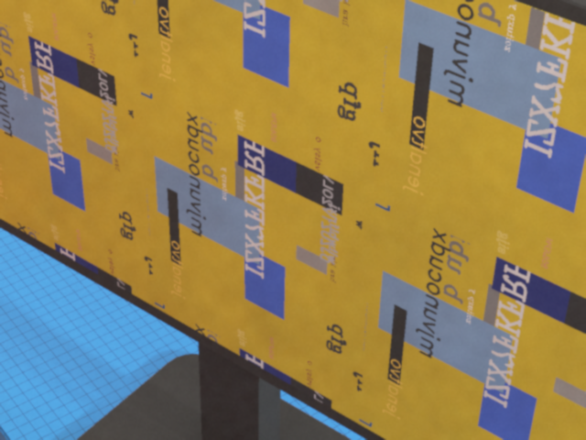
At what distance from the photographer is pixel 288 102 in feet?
2.352

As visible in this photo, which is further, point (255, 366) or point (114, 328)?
point (114, 328)

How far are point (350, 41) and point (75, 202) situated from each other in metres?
0.311

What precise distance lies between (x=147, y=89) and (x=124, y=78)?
0.75 inches

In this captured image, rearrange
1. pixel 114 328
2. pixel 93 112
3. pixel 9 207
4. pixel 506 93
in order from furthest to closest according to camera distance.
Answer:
pixel 114 328, pixel 9 207, pixel 93 112, pixel 506 93

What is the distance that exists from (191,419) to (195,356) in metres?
0.069

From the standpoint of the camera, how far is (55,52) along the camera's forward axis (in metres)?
0.830

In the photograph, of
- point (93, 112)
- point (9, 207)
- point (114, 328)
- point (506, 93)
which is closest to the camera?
point (506, 93)

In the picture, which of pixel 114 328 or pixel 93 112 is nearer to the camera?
pixel 93 112

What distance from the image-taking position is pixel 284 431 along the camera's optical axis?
3.287ft

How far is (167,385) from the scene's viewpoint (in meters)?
1.037

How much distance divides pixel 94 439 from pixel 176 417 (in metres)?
0.065

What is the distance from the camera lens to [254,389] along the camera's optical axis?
0.902 m

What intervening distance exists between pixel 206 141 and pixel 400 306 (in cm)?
15.4

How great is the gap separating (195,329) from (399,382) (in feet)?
0.568

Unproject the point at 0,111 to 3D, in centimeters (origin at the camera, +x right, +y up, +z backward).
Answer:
(-20.5, 7.6, -90.6)

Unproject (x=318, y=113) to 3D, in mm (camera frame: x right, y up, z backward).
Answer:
(14, 58, -707)

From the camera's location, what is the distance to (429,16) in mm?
624

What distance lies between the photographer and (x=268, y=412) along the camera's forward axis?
3.040 ft

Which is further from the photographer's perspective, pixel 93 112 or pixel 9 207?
pixel 9 207

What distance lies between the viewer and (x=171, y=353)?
3.541 feet

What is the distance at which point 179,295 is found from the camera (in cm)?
88.2

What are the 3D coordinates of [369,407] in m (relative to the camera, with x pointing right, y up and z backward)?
(0.048, -0.117, -0.812)
